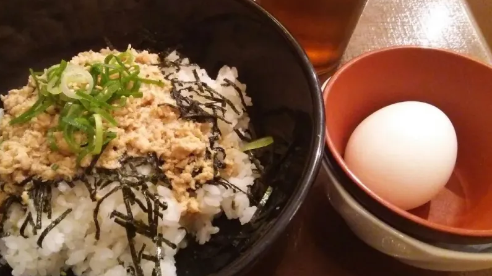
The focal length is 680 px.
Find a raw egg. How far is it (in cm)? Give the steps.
Pixel: (404, 153)
Opposite edges: (349, 169), (456, 137)
Span in the image = √((456 − 349)² + (169 − 137)²) = 112 px
Actual span ≈ 5.0 cm
Distance from the camera = focal length × actual span ÷ span in the image = 680 × 5.0 ÷ 112 = 30.4 cm
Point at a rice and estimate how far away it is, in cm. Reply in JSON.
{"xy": [128, 213], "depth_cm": 30.1}
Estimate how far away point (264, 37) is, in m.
0.333
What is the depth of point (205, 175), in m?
0.305
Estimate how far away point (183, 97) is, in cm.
33.6
